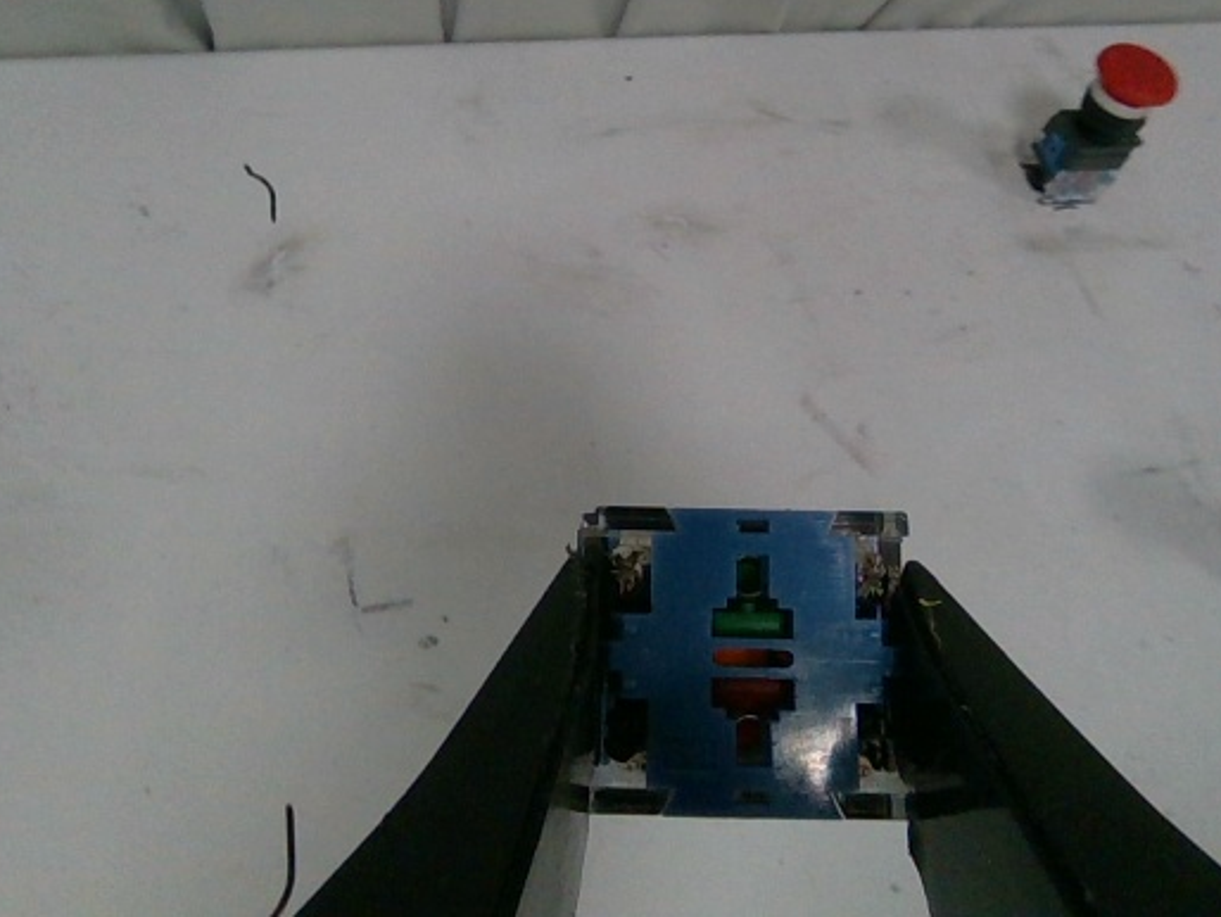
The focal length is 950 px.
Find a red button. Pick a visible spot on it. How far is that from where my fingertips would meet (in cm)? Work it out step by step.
Where the fingertips would meet: pixel (729, 560), depth ≈ 10.2 cm
Red button: pixel (1139, 79), depth ≈ 41.8 cm
Forward = object depth − fingertip depth = 41.8 − 10.2 = 31.6 cm
Right of the fingertips ≈ 21.0 cm
Down from the fingertips ≈ -14.6 cm
Distance = √(forward² + right² + down²) = √(31.6² + 21.0² + (-14.6)²) = 40.7 cm
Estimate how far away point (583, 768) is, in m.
0.083
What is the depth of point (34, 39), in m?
0.413
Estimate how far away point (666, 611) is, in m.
0.092
